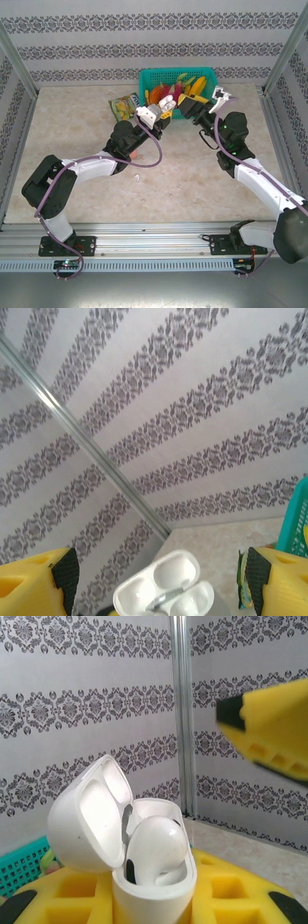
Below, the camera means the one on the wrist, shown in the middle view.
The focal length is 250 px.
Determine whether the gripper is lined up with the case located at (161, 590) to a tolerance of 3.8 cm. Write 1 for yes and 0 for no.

0

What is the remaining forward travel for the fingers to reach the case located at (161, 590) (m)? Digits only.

0.033

